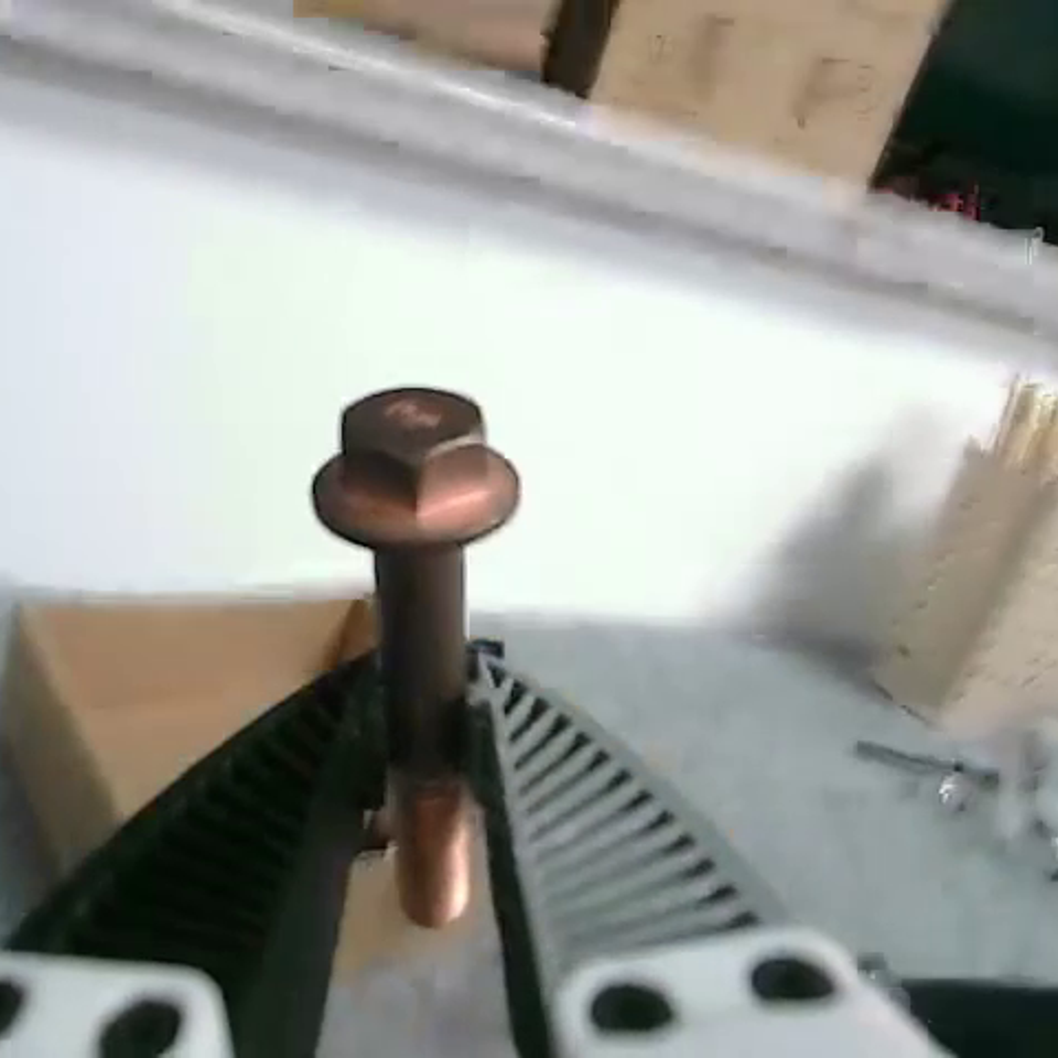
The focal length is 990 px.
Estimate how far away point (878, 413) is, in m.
0.608
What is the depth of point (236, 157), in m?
0.425
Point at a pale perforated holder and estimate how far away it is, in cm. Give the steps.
Pixel: (1023, 596)
Endpoints: (999, 728), (1018, 471)
Apparent size = √((1018 − 999)² + (728 − 471)²) = 258 px
Physical size ≈ 14.4 cm
Distance = focal length × physical size / apparent size = 990 × 14.4 / 258 = 55.3 cm
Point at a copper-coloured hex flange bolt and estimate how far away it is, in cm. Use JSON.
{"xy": [417, 486], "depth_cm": 10.4}
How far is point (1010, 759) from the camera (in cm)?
56.9
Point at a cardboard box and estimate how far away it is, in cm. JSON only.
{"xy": [122, 693], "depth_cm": 37.8}
